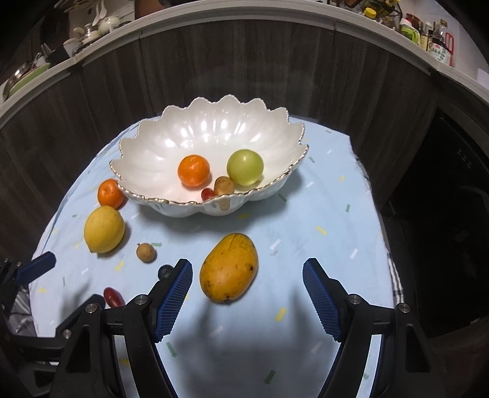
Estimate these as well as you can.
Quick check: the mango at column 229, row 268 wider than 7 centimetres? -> No.
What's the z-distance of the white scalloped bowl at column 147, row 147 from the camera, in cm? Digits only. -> 28.4
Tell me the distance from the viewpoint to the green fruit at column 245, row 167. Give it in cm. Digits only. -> 22.7
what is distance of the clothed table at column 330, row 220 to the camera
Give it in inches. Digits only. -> 8.8
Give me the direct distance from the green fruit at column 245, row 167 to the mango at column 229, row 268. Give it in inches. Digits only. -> 4.9
